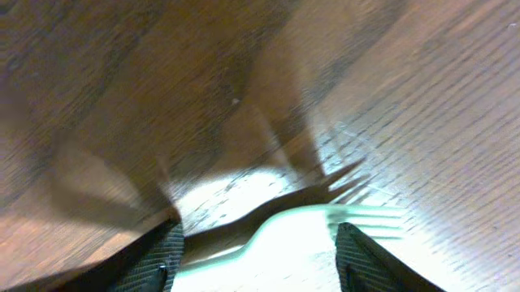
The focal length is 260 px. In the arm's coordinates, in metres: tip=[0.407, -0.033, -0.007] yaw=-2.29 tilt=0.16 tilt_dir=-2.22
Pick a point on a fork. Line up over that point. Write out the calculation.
Fork: pixel (301, 236)
Spot straight below the gripper: (254, 228)
Gap right in the picture ≈ 0.019 m
Gap up in the picture ≈ -0.006 m
Picture right, in the arm's axes = (cos(yaw), sin(yaw)) = (cos(-2.29), sin(-2.29)) = (-0.659, -0.752)
Picture up, in the arm's axes = (-sin(yaw), cos(yaw)) = (0.752, -0.659)
Move = gap right × picture right + gap up × picture up = 0.019 × (-0.659, -0.752) + (-0.006) × (0.752, -0.659) = (-0.017, -0.010) m
Target = tip + move = (0.407, -0.033) + (-0.017, -0.010) = (0.390, -0.043) m
Length of the move = √((-0.017)² + (-0.010)²) = 0.01972 m
Lined up before the move (within 0.02 m)? 0.01972 < 0.02, so yes
